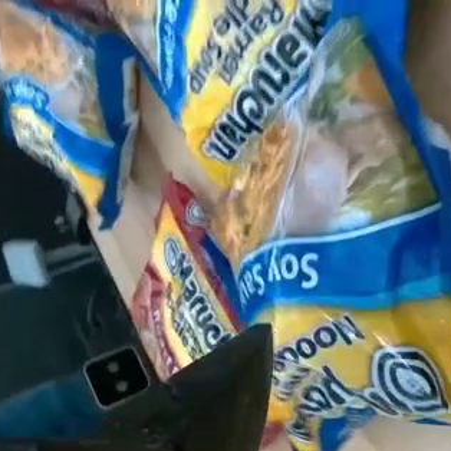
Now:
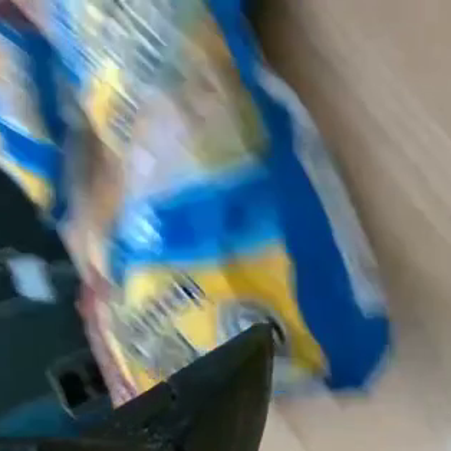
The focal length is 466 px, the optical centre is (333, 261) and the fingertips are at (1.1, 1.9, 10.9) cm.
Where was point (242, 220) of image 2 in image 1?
[410, 262]
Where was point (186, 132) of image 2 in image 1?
[340, 168]
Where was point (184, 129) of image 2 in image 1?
[338, 165]
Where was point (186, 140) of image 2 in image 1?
[340, 175]
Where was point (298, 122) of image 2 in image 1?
out of view
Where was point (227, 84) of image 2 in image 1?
[393, 130]
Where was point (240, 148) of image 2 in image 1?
[404, 192]
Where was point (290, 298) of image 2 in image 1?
out of view
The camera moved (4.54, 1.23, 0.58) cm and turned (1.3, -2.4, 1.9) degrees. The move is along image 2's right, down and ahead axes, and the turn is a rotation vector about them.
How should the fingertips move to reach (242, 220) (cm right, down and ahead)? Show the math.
Match in image 1: (410, 262)
Lens distortion: small
Corrected for the turn = (410, 262) rotated by (-1.3, 2.4, -1.9) degrees = (430, 270)
Disparity in x = 430 - 242 = 188 px
Pixels from centre = 430 - 333 = 97 px
Depth = (focal length * move right - pixels from centre * move ahead) / disparity = (466 * 4.54 - 97 * 0.58) / 188 = (2115.64 - 56.26) / 188 = 2059.38 / 188 = 11.0 cm
Right of the camera = (x - centre x) * depth / focal length = (242 - 333) * 11.0 / 466 = -2.1 cm
Down from the camera = (y - centre y) * depth / focal length = (220 - 261) * 11.0 / 466 = -1.0 cm
From the fingertips = (right, down, depth) - fingertips = (-2.1, -1.0, 11.0) - (1.1, 1.9, 10.9) = (-3.2, -2.9, 0.1) cm
If I closed now, would that point be between the fingertips? no
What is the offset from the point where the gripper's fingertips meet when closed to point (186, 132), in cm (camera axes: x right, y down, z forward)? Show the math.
Match in image 1: (340, 168)
Lens distortion: small
Corrected for the turn = (340, 168) rotated by (-1.3, 2.4, -1.9) degrees = (357, 178)
Disparity in x = 357 - 186 = 171 px
Pixels from centre = 357 - 333 = 24 px
Depth = (focal length * move right - pixels from centre * move ahead) / disparity = (466 * 4.54 - 24 * 0.58) / 171 = (2115.64 - 13.92) / 171 = 2101.72 / 171 = 12.3 cm
Right of the camera = (x - centre x) * depth / focal length = (186 - 333) * 12.3 / 466 = -3.9 cm
Down from the camera = (y - centre y) * depth / focal length = (132 - 261) * 12.3 / 466 = -3.4 cm
From the fingertips = (right, down, depth) - fingertips = (-3.9, -3.4, 12.3) - (1.1, 1.9, 10.9) = (-5.0, -5.3, 1.4) cm
If I closed now, would that point be between the fingertips? no
